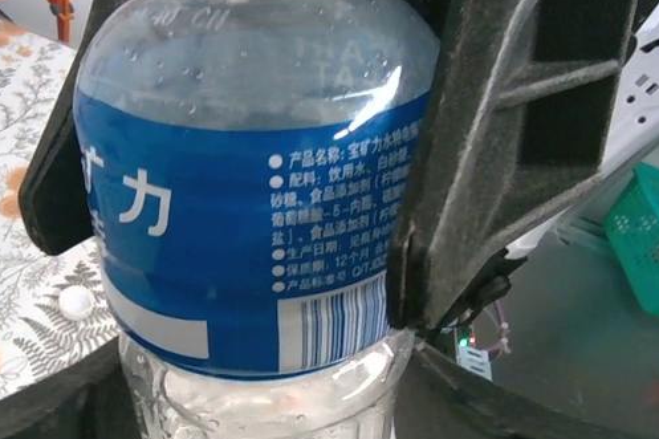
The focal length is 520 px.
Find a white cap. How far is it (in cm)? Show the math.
Pixel: (77, 300)
Endpoints: (59, 303), (94, 303)
Size in the image = 94 - 59 = 35 px
True size ≈ 3.2 cm
Depth = focal length · true size / size in the image = 520 · 3.2 / 35 = 47.5 cm
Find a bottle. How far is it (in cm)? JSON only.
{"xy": [251, 96], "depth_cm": 6.7}
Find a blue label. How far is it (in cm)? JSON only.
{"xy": [245, 238], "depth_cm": 7.0}
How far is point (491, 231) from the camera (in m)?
0.09
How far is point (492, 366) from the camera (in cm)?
59.7
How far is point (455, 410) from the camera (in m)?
0.09
